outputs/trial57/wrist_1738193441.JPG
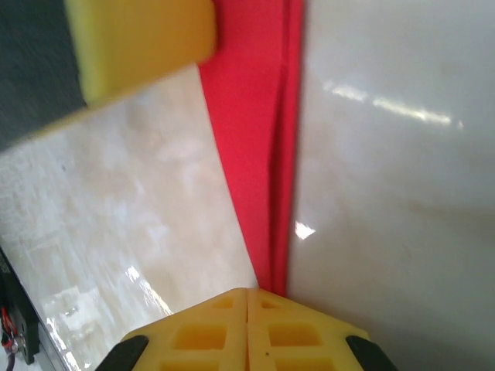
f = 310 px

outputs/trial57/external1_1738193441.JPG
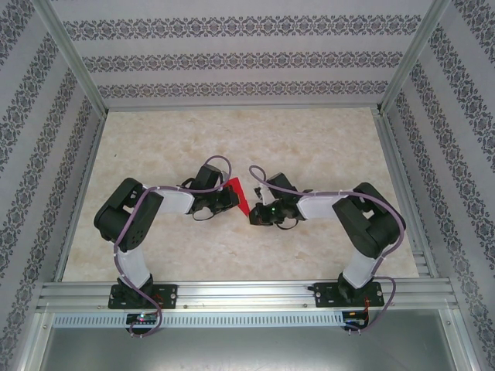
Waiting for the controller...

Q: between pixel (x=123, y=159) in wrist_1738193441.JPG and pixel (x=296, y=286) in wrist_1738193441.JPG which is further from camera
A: pixel (x=123, y=159) in wrist_1738193441.JPG
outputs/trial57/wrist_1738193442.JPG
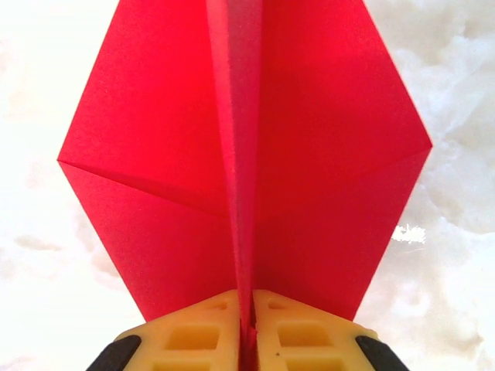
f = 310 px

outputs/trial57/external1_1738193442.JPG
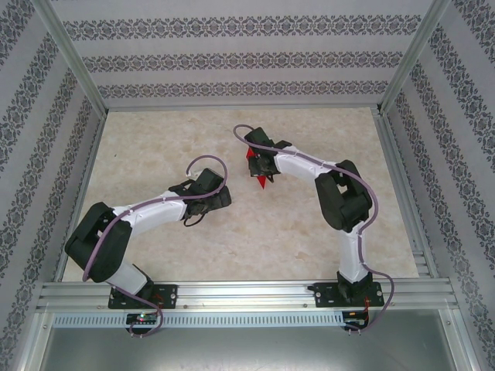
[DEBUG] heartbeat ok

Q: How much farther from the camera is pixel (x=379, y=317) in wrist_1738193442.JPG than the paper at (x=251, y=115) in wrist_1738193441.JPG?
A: 0.047 m
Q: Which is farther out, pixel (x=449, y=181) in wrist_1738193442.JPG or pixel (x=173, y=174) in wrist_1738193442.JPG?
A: pixel (x=449, y=181) in wrist_1738193442.JPG
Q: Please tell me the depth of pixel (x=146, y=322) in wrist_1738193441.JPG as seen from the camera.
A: approx. 0.141 m
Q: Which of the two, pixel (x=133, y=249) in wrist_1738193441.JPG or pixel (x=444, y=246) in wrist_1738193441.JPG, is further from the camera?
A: pixel (x=133, y=249) in wrist_1738193441.JPG
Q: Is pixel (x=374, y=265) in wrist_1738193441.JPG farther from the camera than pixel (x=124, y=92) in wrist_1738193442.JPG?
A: no
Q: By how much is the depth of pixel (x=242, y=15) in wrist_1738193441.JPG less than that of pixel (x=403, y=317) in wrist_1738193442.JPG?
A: 0.051 m
